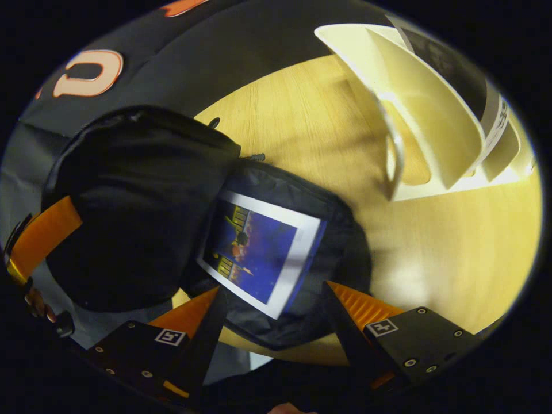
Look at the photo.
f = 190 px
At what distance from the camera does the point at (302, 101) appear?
The distance from the camera to the point at (302, 101) is 32.9 centimetres.
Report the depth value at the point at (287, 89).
Along the camera's viewing axis, the point at (287, 89) is 36.3 centimetres out.
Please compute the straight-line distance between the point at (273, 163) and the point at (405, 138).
The point at (273, 163) and the point at (405, 138) sit about 23.3 centimetres from each other.
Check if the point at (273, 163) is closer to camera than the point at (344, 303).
Nope
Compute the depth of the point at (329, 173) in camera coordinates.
The estimated depth of the point at (329, 173) from the camera is 26.8 centimetres.
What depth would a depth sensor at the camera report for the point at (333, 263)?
The point at (333, 263) sits 22.6 centimetres from the camera.
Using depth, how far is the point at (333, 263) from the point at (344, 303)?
The vector from the point at (333, 263) to the point at (344, 303) has a length of 12.7 centimetres.
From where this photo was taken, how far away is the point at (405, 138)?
The distance between the lens and the point at (405, 138) is 20.3 centimetres.
